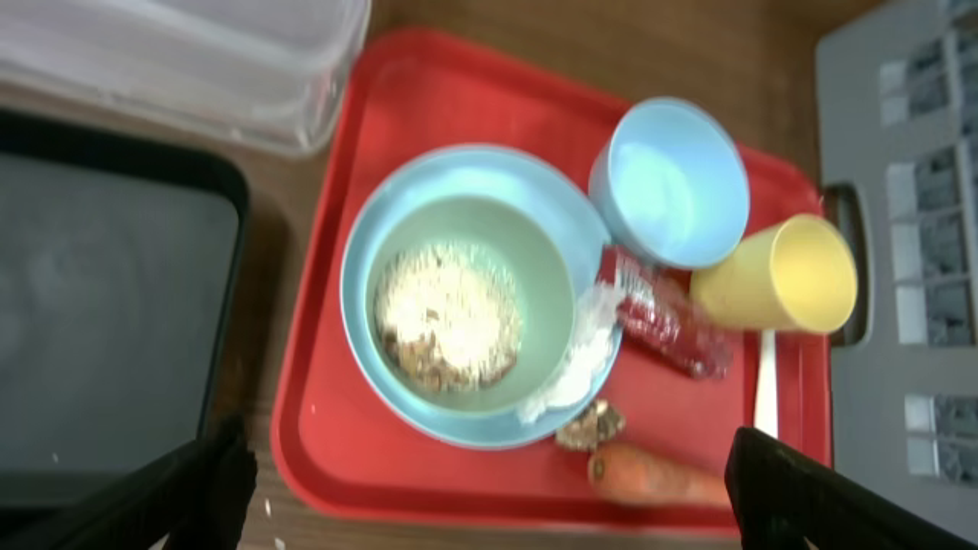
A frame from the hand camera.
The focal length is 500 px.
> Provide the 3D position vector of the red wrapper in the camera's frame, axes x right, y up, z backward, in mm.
(113, -28, -329)
